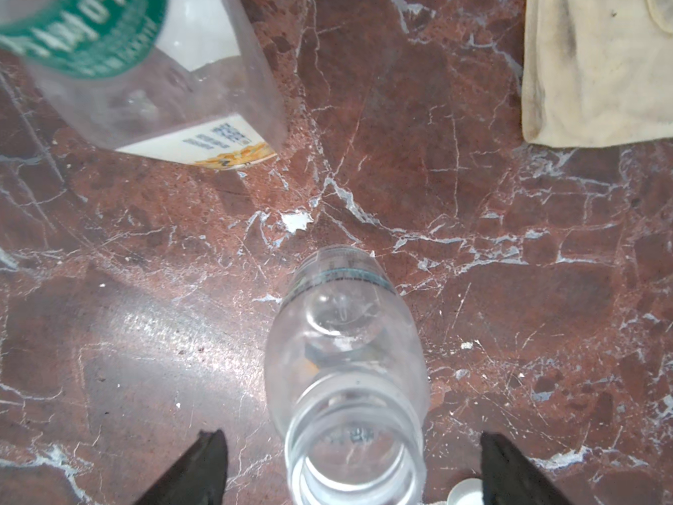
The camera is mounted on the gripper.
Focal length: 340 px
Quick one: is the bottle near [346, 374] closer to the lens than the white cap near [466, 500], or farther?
Closer.
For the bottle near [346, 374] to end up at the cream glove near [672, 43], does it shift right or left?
Right.
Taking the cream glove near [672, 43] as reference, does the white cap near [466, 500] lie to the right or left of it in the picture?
Left.
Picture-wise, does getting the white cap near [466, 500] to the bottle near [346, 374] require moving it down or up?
Up.
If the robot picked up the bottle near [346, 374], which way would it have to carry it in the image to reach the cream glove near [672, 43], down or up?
Up.
